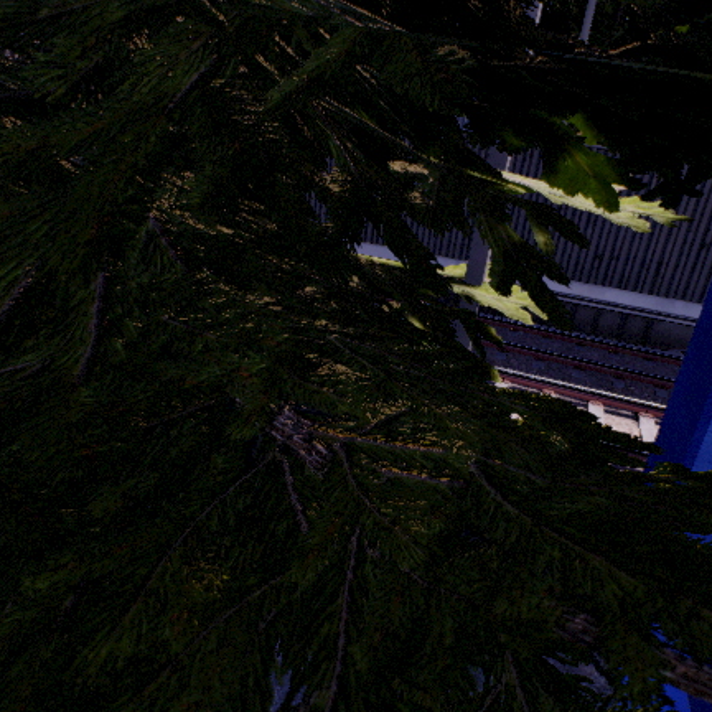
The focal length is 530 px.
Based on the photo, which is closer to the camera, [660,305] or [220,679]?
[220,679]

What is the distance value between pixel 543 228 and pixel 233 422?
89.6 inches

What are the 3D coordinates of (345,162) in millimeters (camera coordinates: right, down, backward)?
(-40, -848, -2395)

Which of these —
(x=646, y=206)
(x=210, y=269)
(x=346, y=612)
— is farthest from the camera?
(x=646, y=206)

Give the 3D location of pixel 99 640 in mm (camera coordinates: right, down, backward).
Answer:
(-367, 412, -757)

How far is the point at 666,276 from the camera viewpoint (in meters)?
9.49

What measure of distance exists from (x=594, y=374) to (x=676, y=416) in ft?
22.6

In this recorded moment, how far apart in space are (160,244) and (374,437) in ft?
4.23

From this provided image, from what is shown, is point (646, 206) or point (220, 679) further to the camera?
point (646, 206)

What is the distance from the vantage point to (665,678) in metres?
0.58

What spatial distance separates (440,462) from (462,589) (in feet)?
1.06

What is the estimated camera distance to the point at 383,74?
1.09 meters

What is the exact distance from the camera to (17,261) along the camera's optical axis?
1647 mm

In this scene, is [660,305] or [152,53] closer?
[152,53]

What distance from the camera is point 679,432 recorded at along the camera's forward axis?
366 centimetres

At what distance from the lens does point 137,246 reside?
1.99 meters

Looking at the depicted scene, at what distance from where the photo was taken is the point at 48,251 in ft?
2.79

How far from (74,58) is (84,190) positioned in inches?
18.1

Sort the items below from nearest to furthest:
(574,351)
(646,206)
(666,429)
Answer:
(646,206) < (666,429) < (574,351)

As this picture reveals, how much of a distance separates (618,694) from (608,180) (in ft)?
9.91

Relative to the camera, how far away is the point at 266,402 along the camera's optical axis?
4.20 ft

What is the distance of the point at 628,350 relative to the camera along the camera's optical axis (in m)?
12.0

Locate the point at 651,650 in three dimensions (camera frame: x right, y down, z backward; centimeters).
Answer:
(37, 37, -62)
